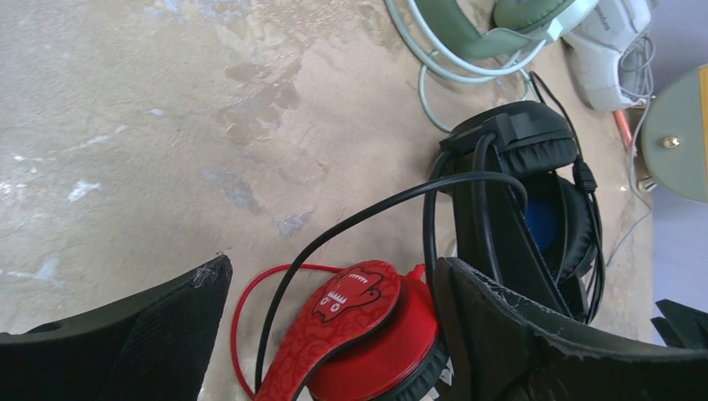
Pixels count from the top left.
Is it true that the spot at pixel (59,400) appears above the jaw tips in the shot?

no

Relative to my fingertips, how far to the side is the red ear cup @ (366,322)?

11 millimeters to the right

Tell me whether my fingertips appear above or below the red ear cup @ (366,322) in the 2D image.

above

